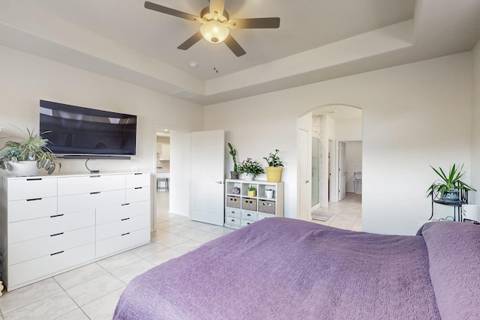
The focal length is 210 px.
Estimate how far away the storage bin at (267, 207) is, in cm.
391.0
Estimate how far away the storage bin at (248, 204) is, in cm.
410.9
